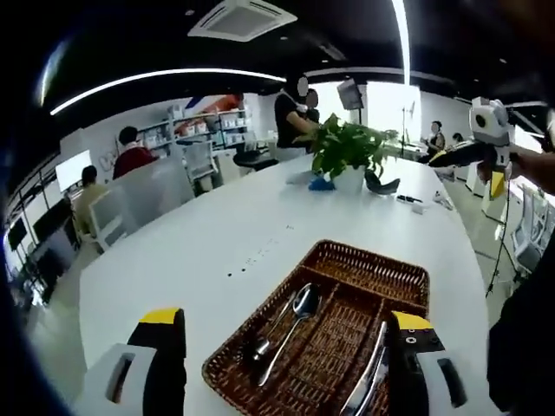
Looking through the camera, point column 439, row 236 is about 43.7 centimeters away.
The distance from the camera to point column 333, row 261 is 38.6 centimeters.
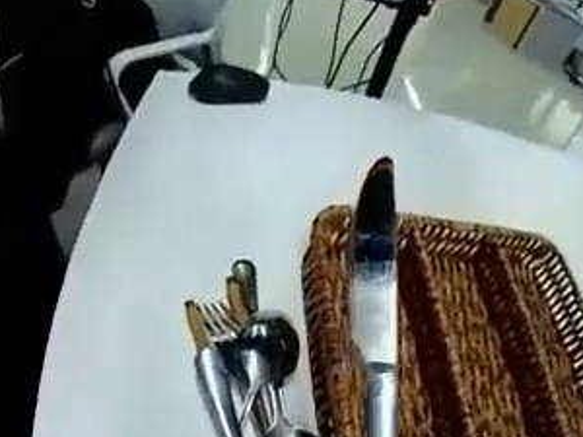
Looking through the camera, point column 475, row 96 is about 287.9 centimeters away.
The distance from the camera to point column 135, row 232 is 34.4 centimeters.
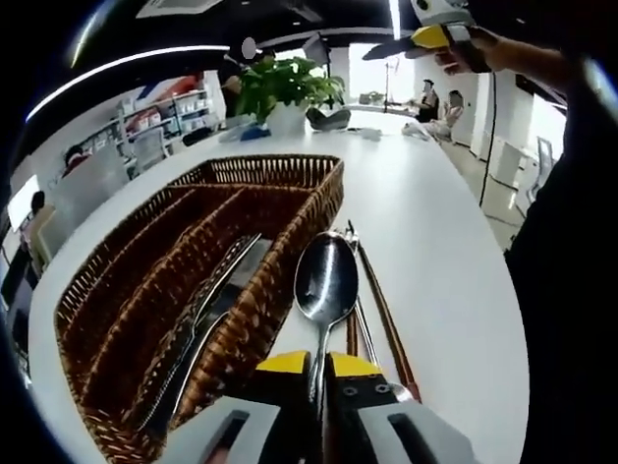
Looking through the camera, point column 437, row 373 is about 9.2 centimeters away.
The distance from the camera to point column 281, row 342 is 12.6 centimeters.
